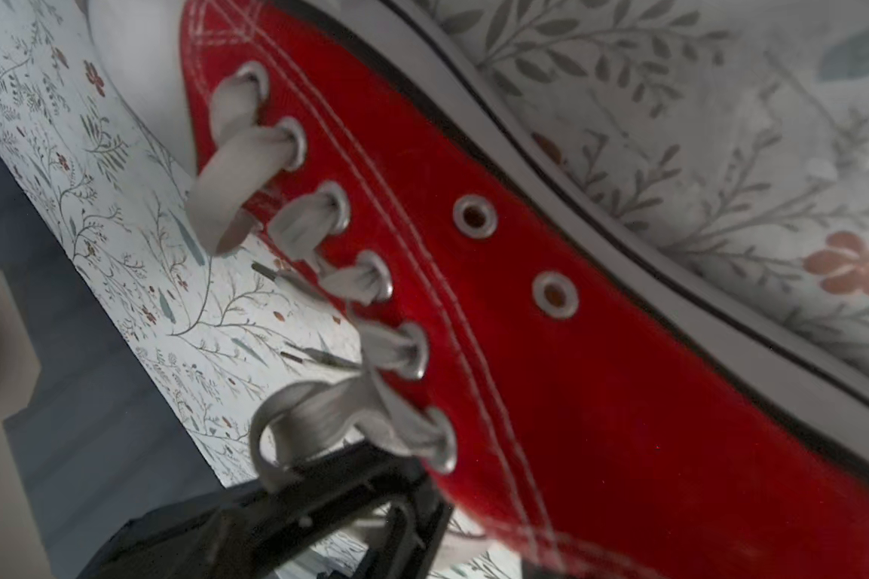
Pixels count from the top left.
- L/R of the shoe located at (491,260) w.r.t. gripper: right
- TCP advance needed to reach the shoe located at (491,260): 1.8 centimeters
